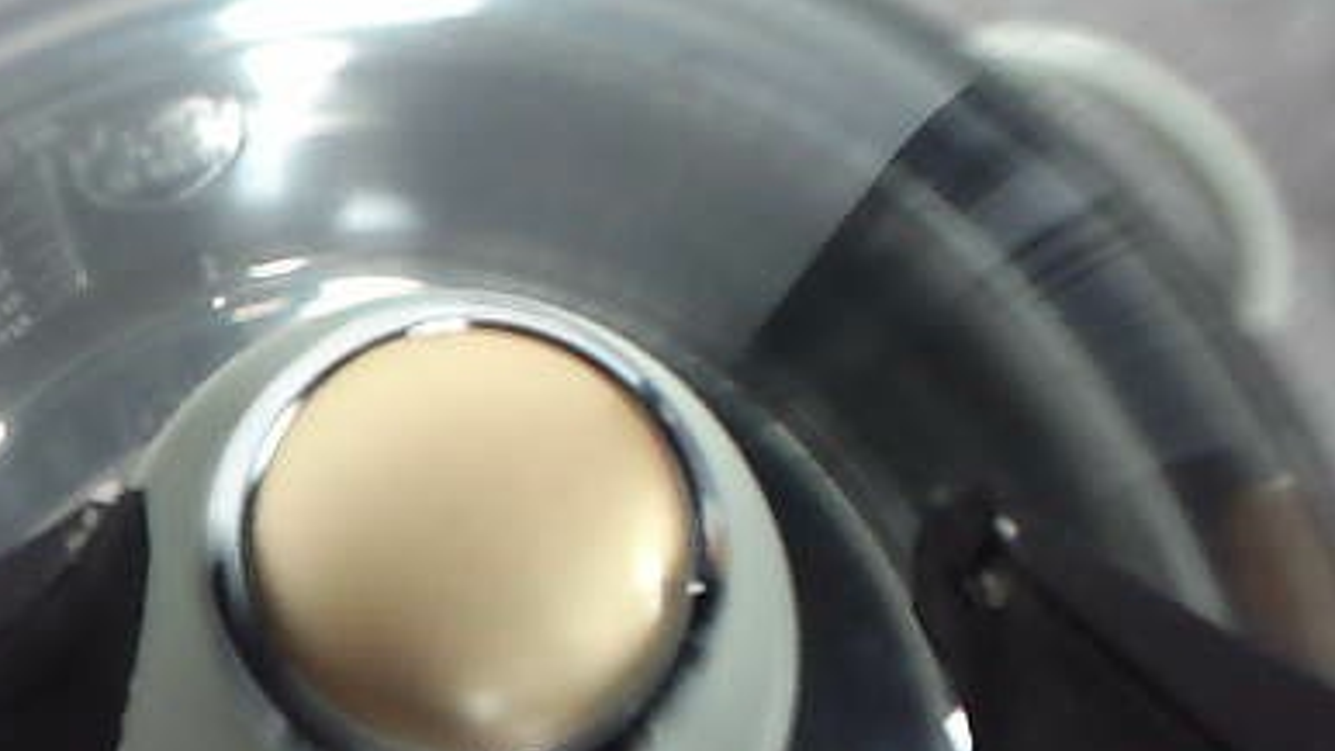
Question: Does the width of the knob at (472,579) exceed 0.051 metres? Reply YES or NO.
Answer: NO.

